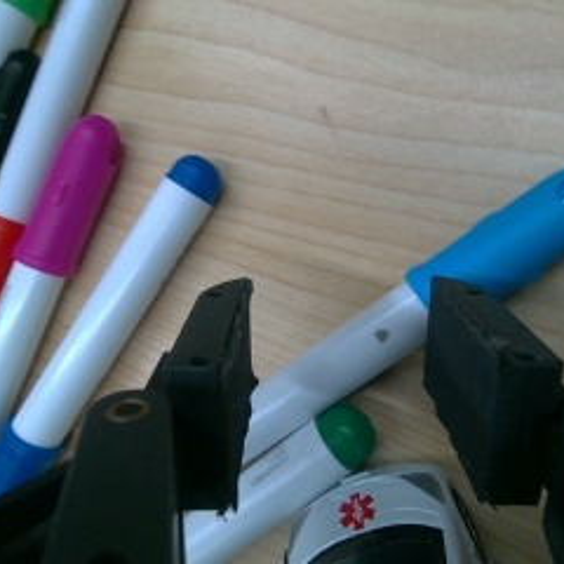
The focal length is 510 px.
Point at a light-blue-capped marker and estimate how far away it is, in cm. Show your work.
Pixel: (27, 450)
Edge pixels: (76, 323), (118, 349)
Size in pixels = √((118 - 76)² + (349 - 323)²) = 49 px
True size ≈ 1.3 cm
Depth = focal length × true size / size in pixels = 510 × 1.3 / 49 = 13.5 cm
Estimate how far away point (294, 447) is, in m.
0.12
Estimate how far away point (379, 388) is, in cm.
12.9
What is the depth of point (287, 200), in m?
0.14
